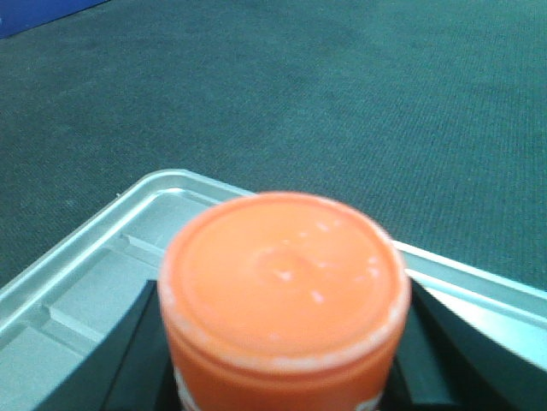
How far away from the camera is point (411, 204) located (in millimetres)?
215

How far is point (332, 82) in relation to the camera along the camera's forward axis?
1.057 feet

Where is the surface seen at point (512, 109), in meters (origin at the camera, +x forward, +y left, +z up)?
(0.297, -0.165, 0.057)

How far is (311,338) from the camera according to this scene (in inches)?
2.60

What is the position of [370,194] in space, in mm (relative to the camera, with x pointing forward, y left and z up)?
(220, -50, -2)

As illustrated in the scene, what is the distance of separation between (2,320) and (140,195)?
0.252ft

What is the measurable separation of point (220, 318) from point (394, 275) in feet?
0.105

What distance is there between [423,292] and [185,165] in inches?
6.53

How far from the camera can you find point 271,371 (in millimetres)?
62

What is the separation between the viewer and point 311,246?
83 millimetres

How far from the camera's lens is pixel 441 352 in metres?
0.079

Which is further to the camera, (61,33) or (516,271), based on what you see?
(61,33)

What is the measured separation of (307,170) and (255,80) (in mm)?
118

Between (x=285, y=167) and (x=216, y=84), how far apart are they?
113 mm

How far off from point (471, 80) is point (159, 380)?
334 millimetres

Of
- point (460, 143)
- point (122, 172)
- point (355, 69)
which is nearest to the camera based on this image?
point (122, 172)

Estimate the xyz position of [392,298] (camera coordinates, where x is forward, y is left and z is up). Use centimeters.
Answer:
(7.2, -2.0, -1.8)

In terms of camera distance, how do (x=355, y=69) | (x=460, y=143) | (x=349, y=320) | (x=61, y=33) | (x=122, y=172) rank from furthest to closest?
1. (x=61, y=33)
2. (x=355, y=69)
3. (x=460, y=143)
4. (x=122, y=172)
5. (x=349, y=320)

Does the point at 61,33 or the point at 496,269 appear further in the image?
the point at 61,33

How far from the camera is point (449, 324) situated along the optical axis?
0.269 ft

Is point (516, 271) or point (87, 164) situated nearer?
point (516, 271)

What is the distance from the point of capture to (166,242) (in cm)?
18.7

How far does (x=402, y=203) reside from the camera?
21.5 centimetres
